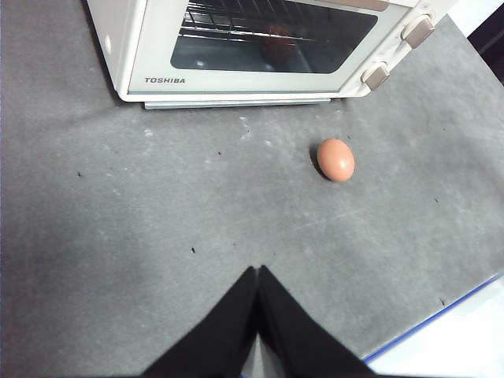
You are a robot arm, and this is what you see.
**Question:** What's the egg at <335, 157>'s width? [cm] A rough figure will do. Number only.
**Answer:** 5

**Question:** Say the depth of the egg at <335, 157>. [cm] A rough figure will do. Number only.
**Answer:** 45

